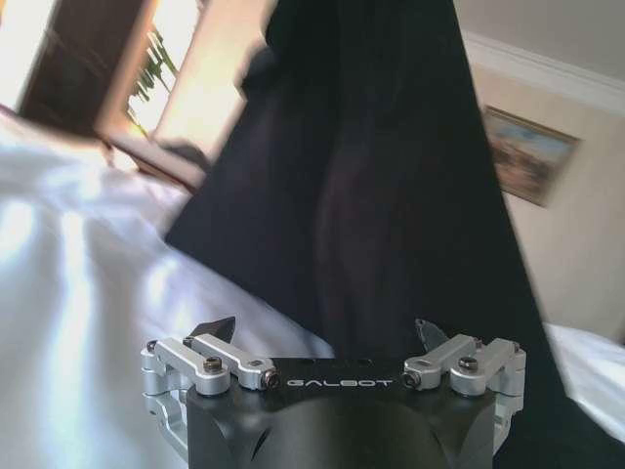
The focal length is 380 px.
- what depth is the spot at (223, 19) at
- 3.62 m.
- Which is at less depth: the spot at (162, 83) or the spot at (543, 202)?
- The spot at (543, 202).
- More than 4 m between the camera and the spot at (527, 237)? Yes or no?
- No.
